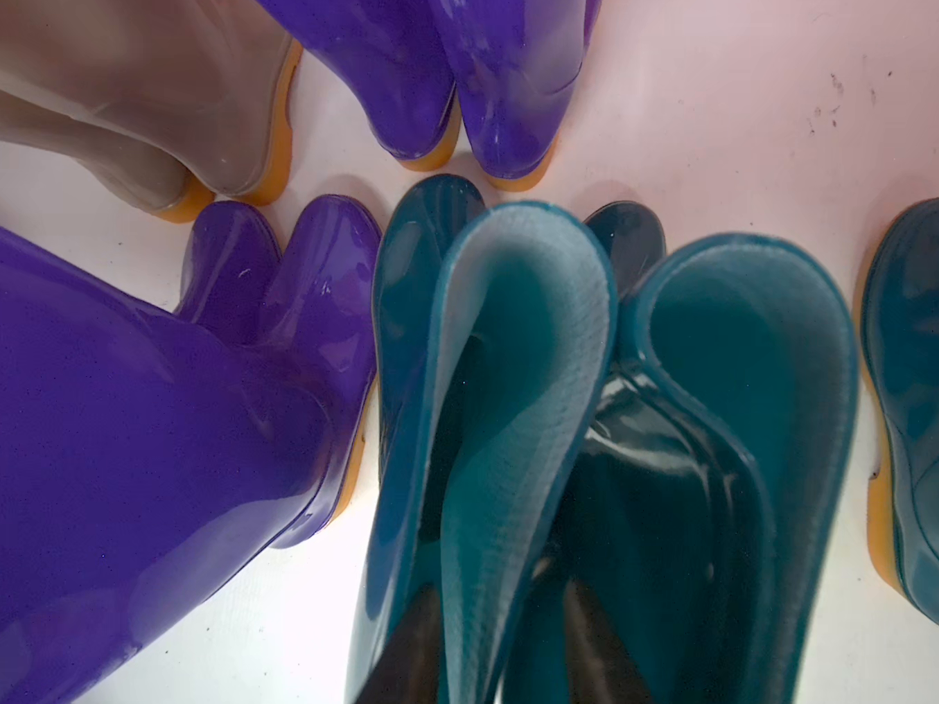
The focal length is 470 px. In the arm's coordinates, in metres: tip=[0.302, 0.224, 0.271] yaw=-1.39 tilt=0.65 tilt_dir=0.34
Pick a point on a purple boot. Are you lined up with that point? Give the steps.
Purple boot: at (101, 443)
Going straight down, the gripper lands at: (508, 606)
Gap right in the image ≈ -0.151 m
Gap up in the image ≈ 0.028 m
Image right, in the arm's axes = (cos(yaw), sin(yaw)) = (cos(-1.39), sin(-1.39)) = (0.180, -0.984)
Image up, in the arm's axes = (-sin(yaw), cos(yaw)) = (0.984, 0.180)
Move = gap right * image right + gap up * image up = -0.151 * (0.180, -0.984) + 0.028 * (0.984, 0.180) = (0.000, 0.154) m
Target = tip + move = (0.302, 0.224) + (0.000, 0.154) = (0.302, 0.378) m
Distance to move = sqrt(0.000^2 + 0.154^2) = 0.154 m
Lined up (within 0.02 m)? 0.154 >= 0.02, so no
